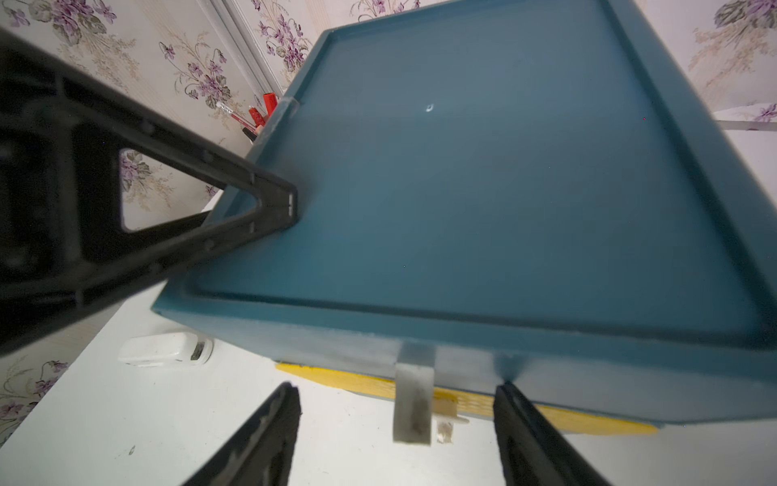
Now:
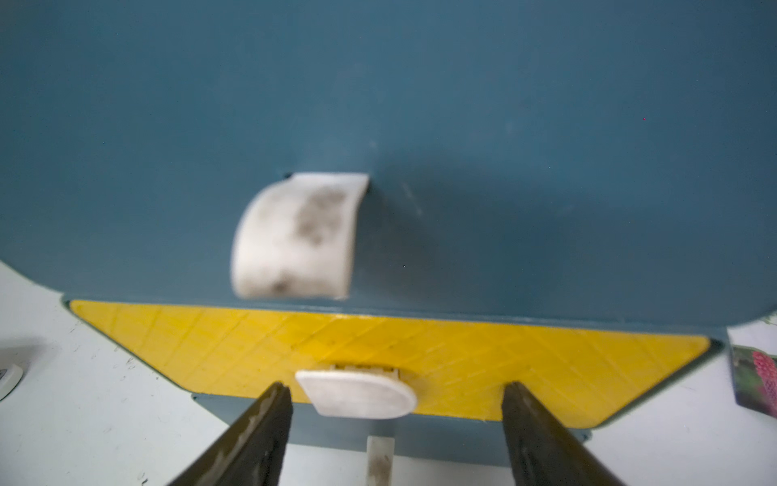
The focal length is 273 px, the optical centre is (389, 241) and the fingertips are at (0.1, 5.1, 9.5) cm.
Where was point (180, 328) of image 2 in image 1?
[329, 374]
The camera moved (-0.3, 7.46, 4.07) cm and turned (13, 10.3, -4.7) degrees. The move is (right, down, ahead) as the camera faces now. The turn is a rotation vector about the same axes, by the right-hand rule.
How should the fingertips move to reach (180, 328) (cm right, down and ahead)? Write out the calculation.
Same point in image 1: (329, 374)
Lens distortion: small, but non-square pixels can throw off triangulation
Depth by eye ≈ 8.8 cm
Right of the camera ≈ -6.8 cm
Down from the camera ≈ 2.6 cm
From the fingertips = (right, down, depth) - fingertips = (-6.8, 2.6, 8.8) - (0.1, 5.1, 9.5) = (-6.9, -2.5, -0.7) cm
Would the fingertips close on that exact spot? no
